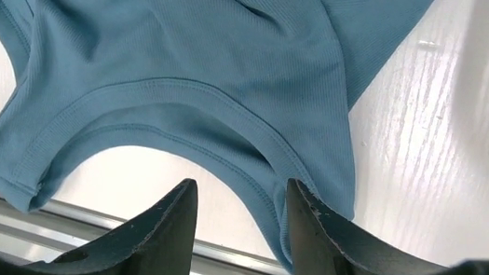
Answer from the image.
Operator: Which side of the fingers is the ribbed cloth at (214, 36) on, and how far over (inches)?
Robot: Left 0.7 inches
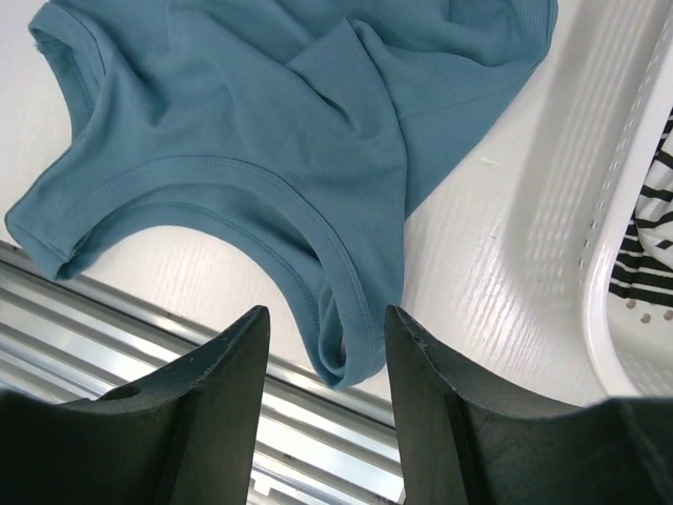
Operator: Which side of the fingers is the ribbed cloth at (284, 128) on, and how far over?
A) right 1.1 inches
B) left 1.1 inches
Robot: B)
